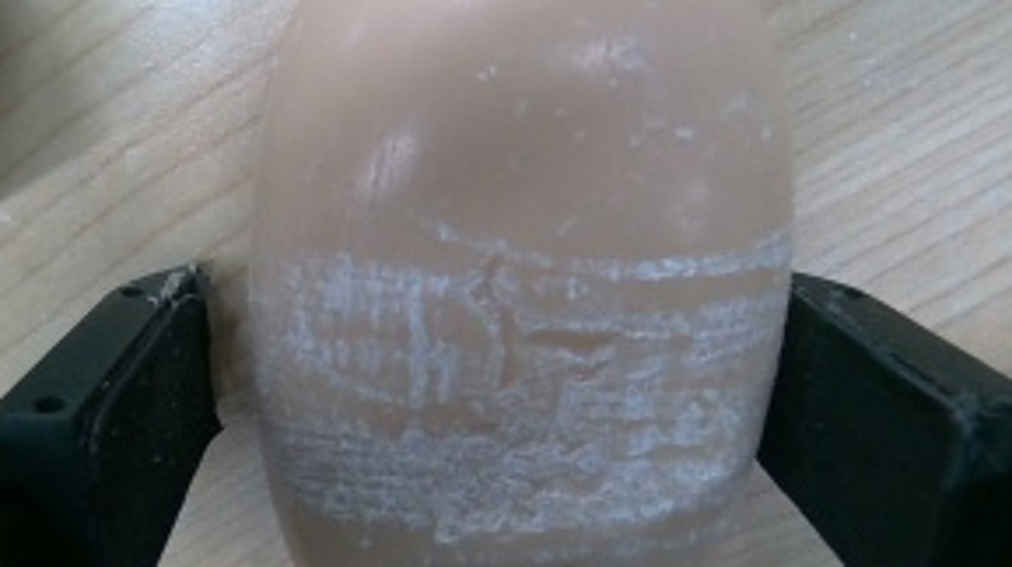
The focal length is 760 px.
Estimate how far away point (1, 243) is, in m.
0.099
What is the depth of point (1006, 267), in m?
0.098
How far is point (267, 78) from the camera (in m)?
0.091
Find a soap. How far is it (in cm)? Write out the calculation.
Position in the image: (516, 288)
Opposite edges: (250, 292), (786, 292)
Size in pixels = 786 - 250 = 536 px
Actual size ≈ 5.1 cm
Distance = focal length * actual size / size in pixels = 760 * 5.1 / 536 = 7.2 cm
